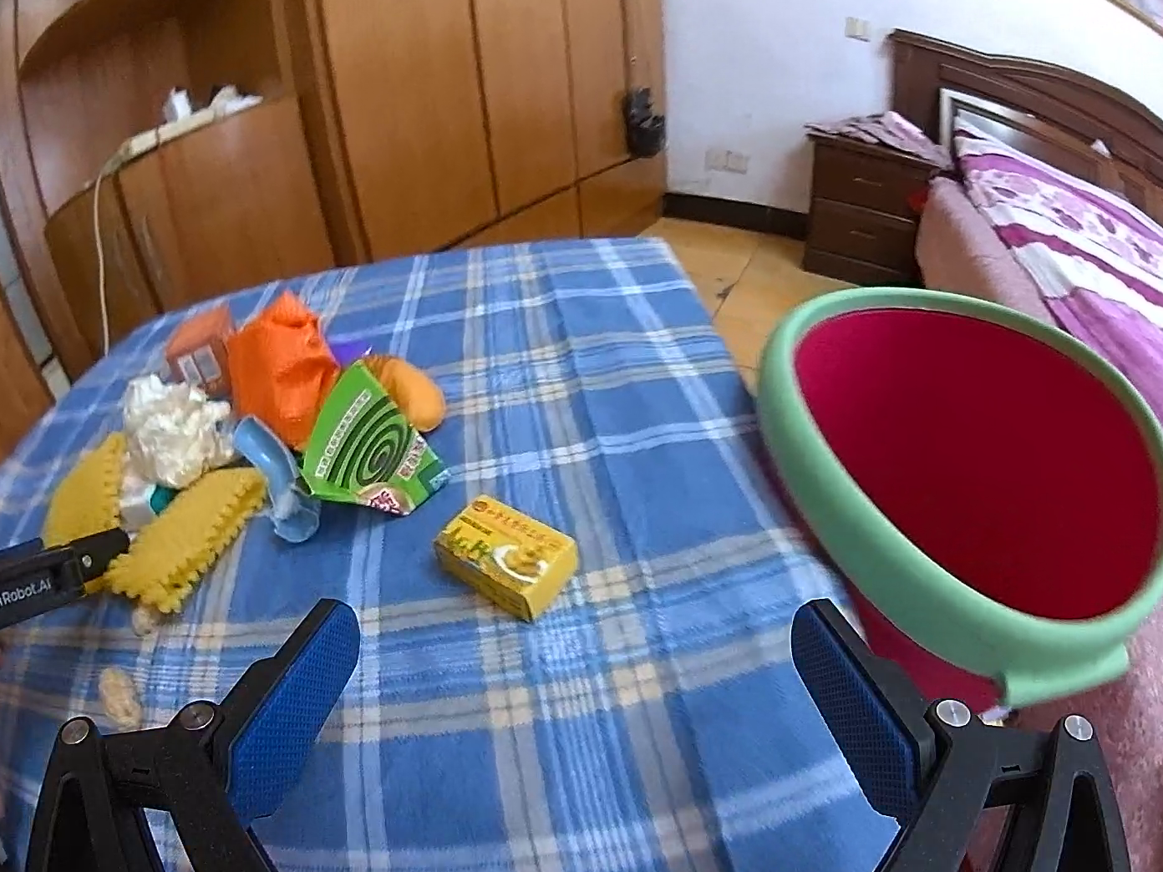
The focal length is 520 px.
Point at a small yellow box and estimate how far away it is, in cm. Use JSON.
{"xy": [505, 555], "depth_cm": 16.0}
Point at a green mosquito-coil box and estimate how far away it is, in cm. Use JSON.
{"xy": [365, 443], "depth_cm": 20.3}
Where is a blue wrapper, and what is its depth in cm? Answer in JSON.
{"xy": [279, 484], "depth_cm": 20.4}
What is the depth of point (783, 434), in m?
0.185
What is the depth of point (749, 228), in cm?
197.5
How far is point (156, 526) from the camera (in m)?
0.174
